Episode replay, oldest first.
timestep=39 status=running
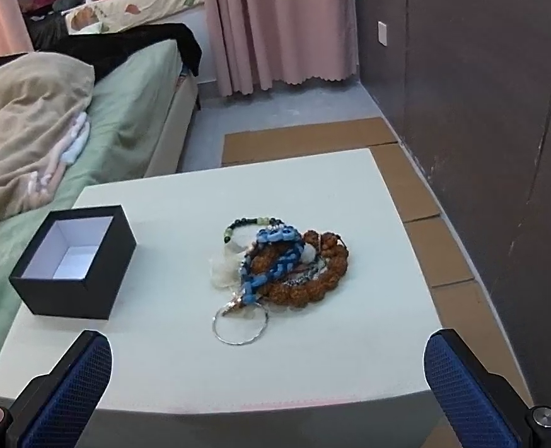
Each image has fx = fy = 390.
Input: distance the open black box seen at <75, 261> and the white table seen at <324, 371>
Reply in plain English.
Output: That's roughly 323 mm.
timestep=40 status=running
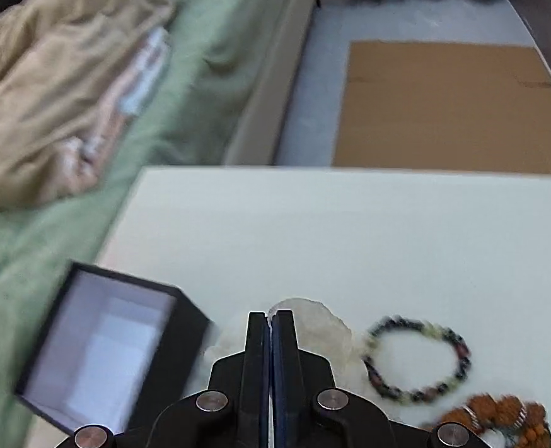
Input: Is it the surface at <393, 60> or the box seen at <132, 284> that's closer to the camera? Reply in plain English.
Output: The box seen at <132, 284> is closer to the camera.
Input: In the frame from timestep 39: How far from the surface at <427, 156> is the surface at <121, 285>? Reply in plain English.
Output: approx 1050 mm
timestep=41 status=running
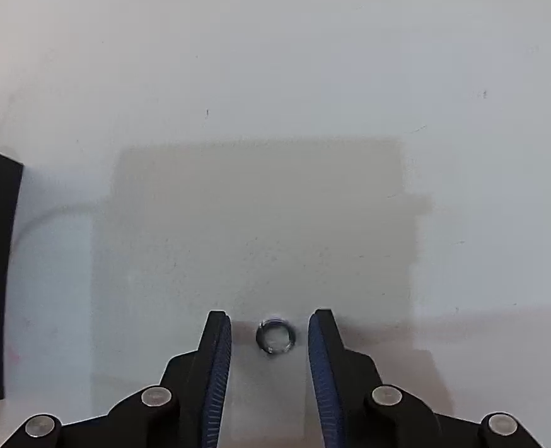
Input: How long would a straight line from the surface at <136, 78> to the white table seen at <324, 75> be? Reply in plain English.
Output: It comes to 79 mm.
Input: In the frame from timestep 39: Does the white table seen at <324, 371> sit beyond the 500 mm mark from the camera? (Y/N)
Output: N
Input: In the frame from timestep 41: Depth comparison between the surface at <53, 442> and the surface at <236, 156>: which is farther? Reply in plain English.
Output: the surface at <236, 156>
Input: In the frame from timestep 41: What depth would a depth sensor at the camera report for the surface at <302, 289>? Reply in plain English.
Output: I'd estimate 127 mm.
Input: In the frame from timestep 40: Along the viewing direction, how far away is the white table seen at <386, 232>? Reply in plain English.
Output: 284 mm from the camera.
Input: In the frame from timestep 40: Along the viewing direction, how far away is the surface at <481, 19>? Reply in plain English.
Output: That's 1193 mm.
